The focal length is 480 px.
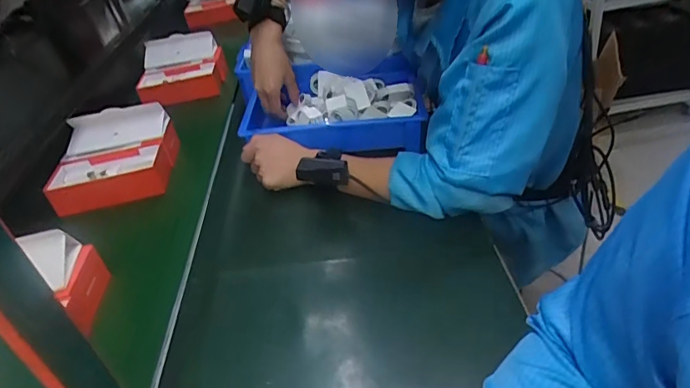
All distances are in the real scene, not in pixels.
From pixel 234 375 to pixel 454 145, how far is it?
1.221ft

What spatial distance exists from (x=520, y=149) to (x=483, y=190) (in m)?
0.068

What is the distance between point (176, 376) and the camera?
1.612ft

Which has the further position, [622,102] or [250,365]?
[622,102]

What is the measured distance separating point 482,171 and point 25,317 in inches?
19.58

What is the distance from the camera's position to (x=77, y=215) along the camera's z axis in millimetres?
797

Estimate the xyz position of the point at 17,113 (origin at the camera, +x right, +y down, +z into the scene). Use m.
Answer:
(-1.215, -0.299, 1.798)

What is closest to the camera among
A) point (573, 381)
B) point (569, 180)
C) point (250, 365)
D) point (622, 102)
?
point (573, 381)

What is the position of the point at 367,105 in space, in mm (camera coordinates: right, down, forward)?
(39, -156, 858)

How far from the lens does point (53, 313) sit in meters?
0.292

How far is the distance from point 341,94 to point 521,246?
488mm

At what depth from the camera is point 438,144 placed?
0.633 meters

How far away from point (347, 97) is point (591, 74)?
1.249 ft

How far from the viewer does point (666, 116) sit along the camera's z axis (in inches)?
88.10

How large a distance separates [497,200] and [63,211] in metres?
0.680

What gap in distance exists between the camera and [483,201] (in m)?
0.641

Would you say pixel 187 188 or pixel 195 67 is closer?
pixel 187 188

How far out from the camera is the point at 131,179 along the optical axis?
0.783 metres

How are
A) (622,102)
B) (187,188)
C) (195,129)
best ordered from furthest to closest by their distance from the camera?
1. (622,102)
2. (195,129)
3. (187,188)

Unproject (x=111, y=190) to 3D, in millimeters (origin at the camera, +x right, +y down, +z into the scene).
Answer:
(-381, -6, 789)

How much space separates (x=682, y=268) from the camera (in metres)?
0.250

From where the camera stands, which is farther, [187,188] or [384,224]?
[187,188]

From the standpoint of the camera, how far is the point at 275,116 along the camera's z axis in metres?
0.883
